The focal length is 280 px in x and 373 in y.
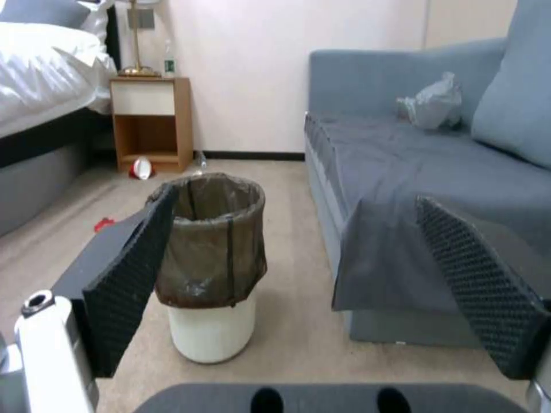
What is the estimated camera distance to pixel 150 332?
2.108 ft

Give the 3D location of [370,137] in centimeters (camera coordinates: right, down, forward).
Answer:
(31.6, -17.4, 94.1)

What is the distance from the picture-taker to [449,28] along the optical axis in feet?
4.912

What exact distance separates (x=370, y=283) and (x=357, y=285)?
0.99 inches

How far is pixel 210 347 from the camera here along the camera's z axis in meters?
0.555

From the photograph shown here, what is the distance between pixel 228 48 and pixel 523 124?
150.8 cm

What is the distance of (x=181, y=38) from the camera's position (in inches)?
68.12

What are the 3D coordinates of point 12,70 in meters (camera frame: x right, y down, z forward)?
(-0.958, -0.368, 0.996)

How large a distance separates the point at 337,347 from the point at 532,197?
1.453 ft

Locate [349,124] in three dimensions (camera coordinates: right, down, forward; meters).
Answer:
(0.308, -0.257, 1.177)

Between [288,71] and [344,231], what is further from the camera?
[288,71]

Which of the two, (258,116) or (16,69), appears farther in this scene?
(258,116)

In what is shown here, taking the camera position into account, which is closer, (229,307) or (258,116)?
(229,307)

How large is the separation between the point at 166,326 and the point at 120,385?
0.148 meters

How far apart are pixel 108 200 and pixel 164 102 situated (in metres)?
0.509

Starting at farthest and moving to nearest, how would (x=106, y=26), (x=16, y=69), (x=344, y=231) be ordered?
(x=106, y=26) → (x=16, y=69) → (x=344, y=231)

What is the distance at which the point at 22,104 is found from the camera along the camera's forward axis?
40.30 inches

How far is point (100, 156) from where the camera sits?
187.0cm

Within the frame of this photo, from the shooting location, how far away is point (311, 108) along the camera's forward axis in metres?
1.726

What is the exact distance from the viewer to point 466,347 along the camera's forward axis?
0.622 m

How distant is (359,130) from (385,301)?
623mm

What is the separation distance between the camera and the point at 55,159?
1.305 metres

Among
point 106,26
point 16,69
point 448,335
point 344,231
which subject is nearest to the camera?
point 344,231
